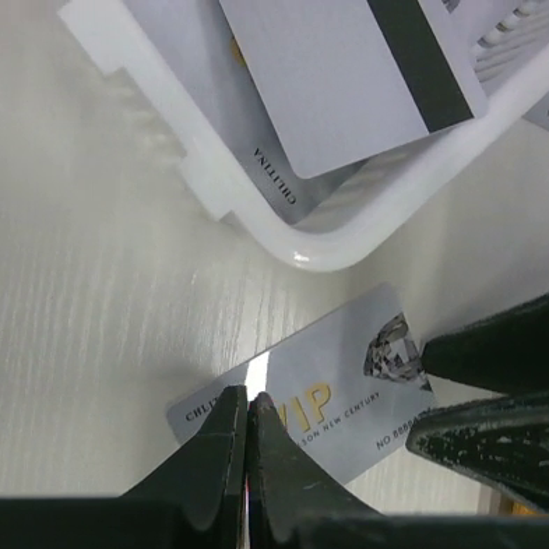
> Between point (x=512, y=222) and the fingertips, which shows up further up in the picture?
Point (x=512, y=222).
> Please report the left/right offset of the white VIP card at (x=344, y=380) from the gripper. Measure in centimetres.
Right 3.2 cm.
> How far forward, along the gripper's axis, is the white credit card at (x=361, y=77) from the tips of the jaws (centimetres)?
5.4 cm.
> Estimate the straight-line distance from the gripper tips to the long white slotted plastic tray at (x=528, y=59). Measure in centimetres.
11.9 cm.
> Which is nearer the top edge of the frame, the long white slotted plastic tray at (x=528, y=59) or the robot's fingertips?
The long white slotted plastic tray at (x=528, y=59).
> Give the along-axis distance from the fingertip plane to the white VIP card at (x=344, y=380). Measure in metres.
0.021 m.
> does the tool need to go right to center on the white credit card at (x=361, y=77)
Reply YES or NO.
YES.
